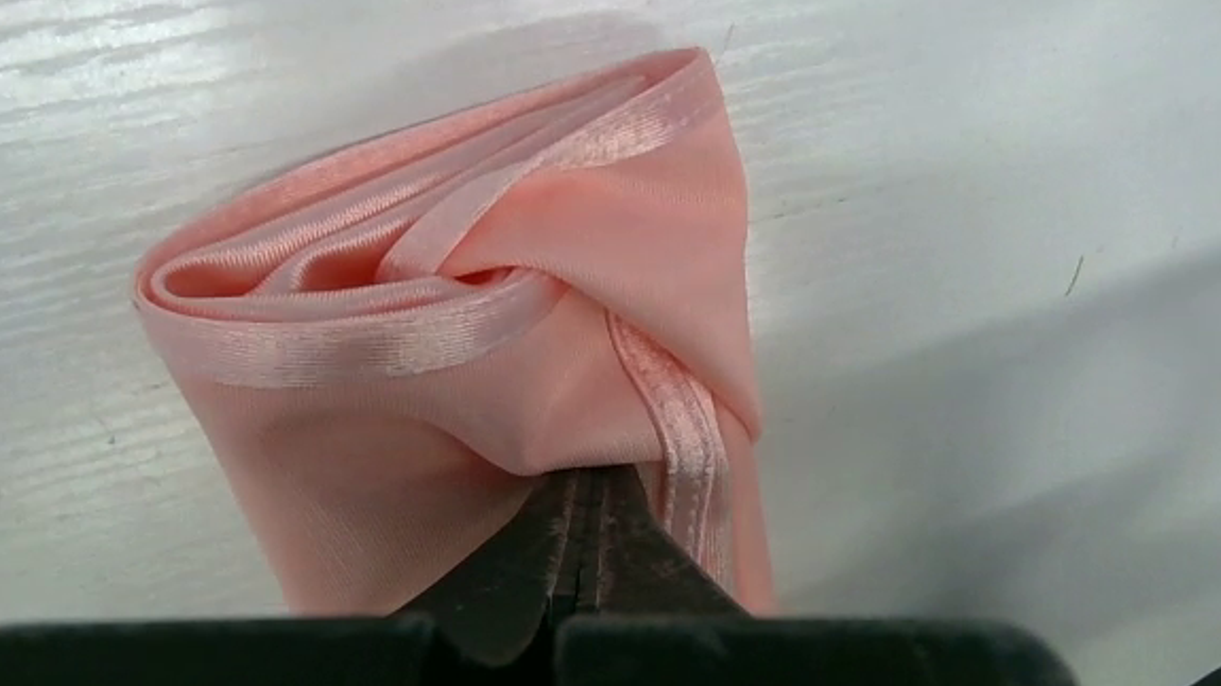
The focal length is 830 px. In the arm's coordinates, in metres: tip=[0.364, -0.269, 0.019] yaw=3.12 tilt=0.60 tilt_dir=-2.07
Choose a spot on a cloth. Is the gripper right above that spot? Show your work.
Cloth: pixel (483, 300)
Where the gripper would land: (583, 448)
Offset right in the image ≈ -0.019 m
Offset up in the image ≈ 0.036 m
Image right, in the arm's axes = (cos(yaw), sin(yaw)) = (cos(3.12), sin(3.12)) = (-1.000, 0.022)
Image up, in the arm's axes = (-sin(yaw), cos(yaw)) = (-0.022, -1.000)
Move = offset right × image right + offset up × image up = -0.019 × (-1.000, 0.022) + 0.036 × (-0.022, -1.000) = (0.018, -0.036) m
New position = tip + move = (0.364, -0.269) + (0.018, -0.036) = (0.382, -0.305) m
Distance to move = √(0.018² + (-0.036)²) = 0.040 m
Lined up (within 0.02 m)? 0.040 ≥ 0.02, so no
